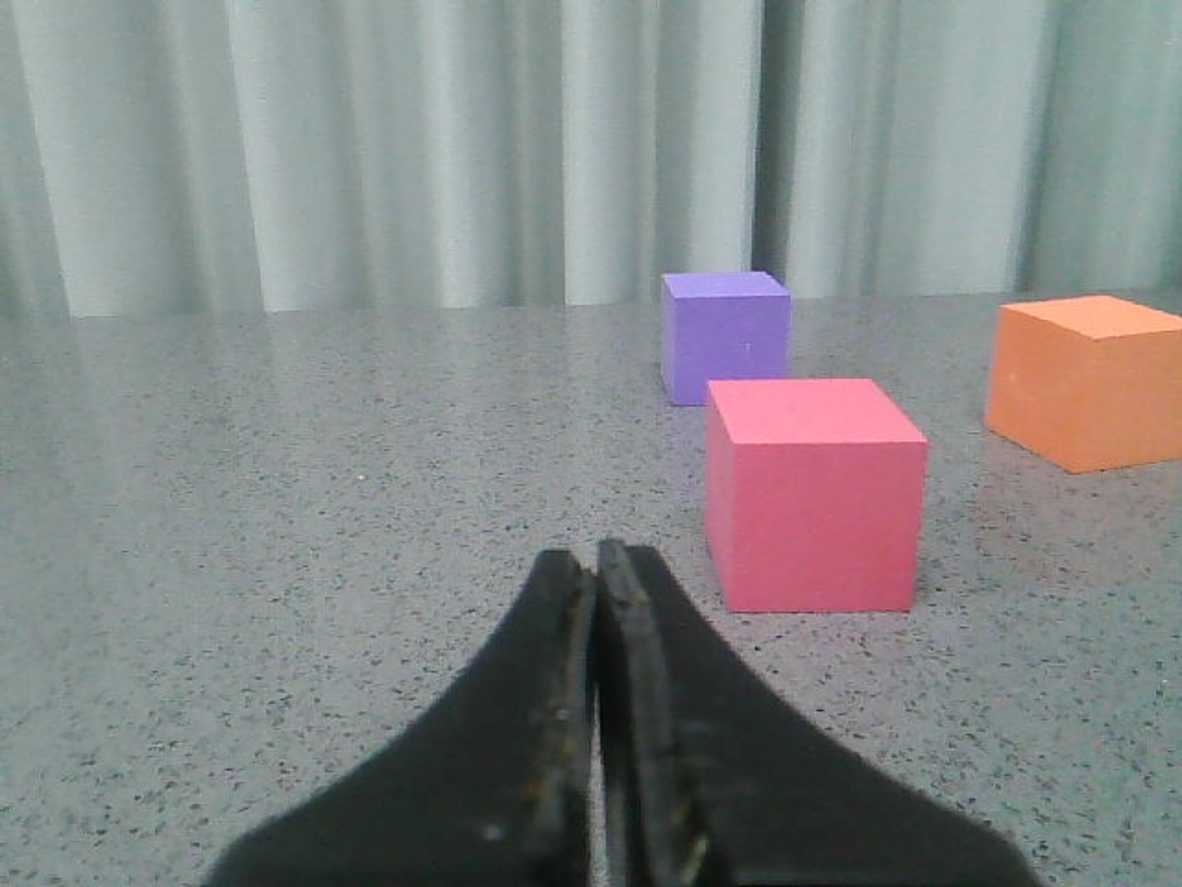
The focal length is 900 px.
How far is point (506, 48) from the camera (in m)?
0.650
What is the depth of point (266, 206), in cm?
65.6
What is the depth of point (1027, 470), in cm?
39.9
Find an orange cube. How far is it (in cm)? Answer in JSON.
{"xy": [1085, 377], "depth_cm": 38.4}
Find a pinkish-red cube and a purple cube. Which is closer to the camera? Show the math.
Pinkish-red cube: pixel (815, 461), depth ≈ 27.8 cm
Purple cube: pixel (724, 322), depth ≈ 46.8 cm
Compare the depths: 27.8 < 46.8
Closer: pinkish-red cube
